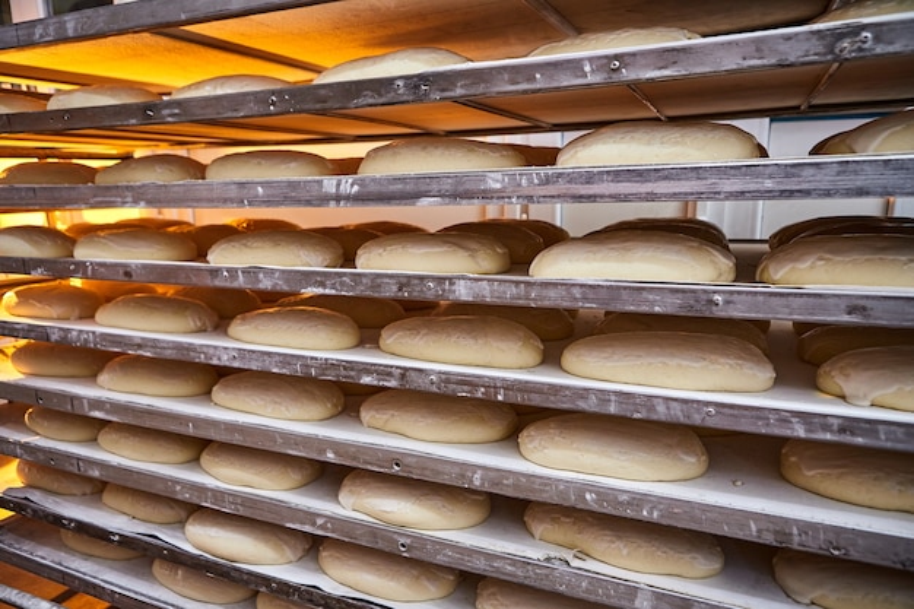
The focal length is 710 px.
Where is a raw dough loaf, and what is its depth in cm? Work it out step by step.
Position in the image: (670, 361)
Edge pixels: (562, 354), (773, 368)
Apparent size = √((773 - 562)² + (368 - 354)²) = 211 px
True size ≈ 25.5 cm
Depth = focal length · true size / apparent size = 710 · 25.5 / 211 = 85.8 cm
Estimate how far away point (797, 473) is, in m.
0.831
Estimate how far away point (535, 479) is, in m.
0.864
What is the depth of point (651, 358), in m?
0.870
